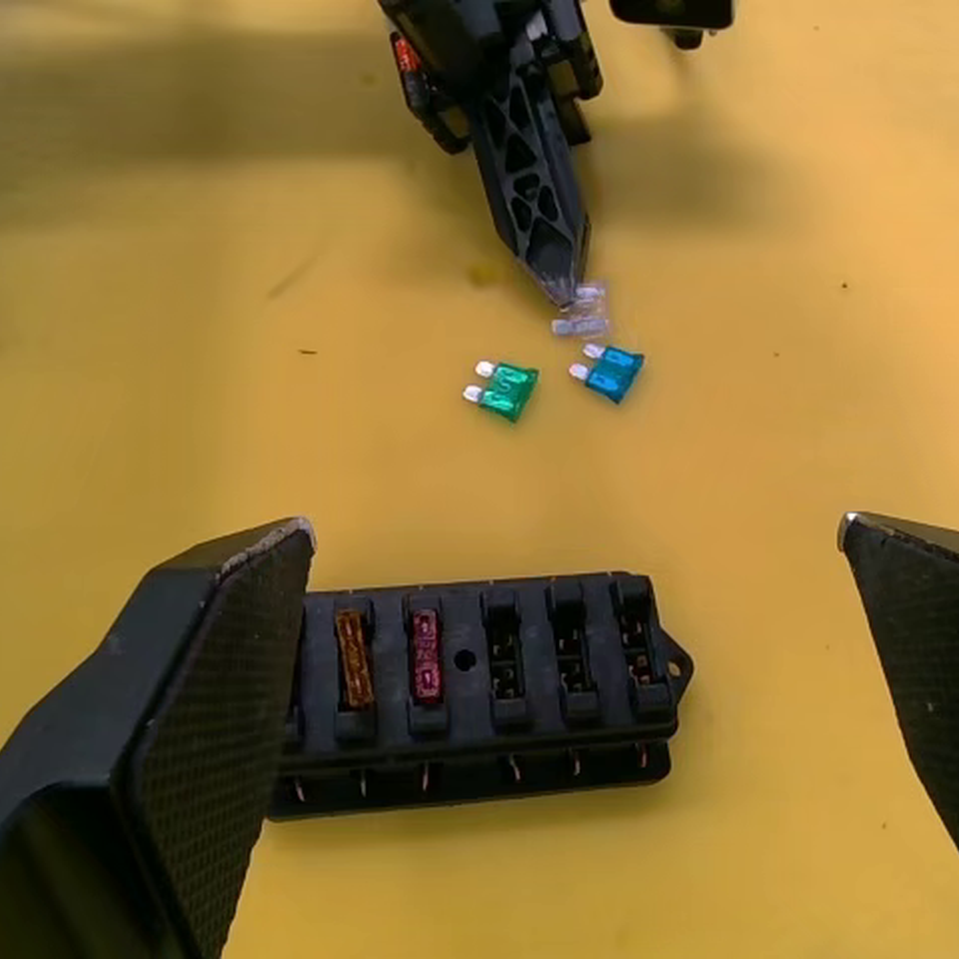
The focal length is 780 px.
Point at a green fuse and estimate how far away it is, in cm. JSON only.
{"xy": [506, 392], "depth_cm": 23.2}
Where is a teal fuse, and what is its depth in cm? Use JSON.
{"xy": [610, 368], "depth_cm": 23.8}
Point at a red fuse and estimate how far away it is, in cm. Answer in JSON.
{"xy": [426, 652], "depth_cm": 16.4}
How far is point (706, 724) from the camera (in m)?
0.19
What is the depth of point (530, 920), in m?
0.17
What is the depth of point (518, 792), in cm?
17.4
